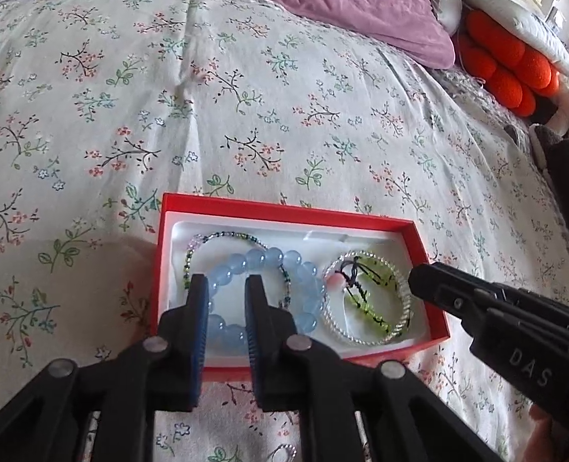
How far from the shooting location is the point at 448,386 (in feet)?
0.709

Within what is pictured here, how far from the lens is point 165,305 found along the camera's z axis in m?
0.138

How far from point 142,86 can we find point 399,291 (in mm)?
293

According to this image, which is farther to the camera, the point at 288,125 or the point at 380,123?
the point at 380,123

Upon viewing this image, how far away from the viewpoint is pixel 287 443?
0.521 ft

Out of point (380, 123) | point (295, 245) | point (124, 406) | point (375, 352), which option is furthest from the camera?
point (380, 123)

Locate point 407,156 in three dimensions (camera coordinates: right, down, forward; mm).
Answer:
(154, -87, 353)

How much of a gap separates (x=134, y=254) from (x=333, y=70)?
33.0 cm

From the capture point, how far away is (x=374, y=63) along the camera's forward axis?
412 mm

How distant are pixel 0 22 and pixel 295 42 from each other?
0.422 meters

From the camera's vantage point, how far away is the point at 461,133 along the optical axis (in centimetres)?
42.3

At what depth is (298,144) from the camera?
29.0 centimetres

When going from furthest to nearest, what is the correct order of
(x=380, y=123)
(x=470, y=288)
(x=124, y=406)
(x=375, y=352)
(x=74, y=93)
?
(x=380, y=123) → (x=74, y=93) → (x=375, y=352) → (x=470, y=288) → (x=124, y=406)

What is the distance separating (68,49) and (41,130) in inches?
4.93

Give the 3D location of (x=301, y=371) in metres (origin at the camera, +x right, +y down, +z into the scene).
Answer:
(0.005, 0.036, 0.074)

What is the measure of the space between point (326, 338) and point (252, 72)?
0.278m

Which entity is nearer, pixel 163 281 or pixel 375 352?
pixel 163 281

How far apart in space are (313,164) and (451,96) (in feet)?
1.697

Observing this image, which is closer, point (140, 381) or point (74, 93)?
point (140, 381)

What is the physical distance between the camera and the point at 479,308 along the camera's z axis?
11.8 centimetres

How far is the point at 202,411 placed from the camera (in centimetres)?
15.2

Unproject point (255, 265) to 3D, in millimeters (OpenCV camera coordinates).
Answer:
(-16, 19, 174)

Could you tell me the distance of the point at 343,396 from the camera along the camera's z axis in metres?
0.063
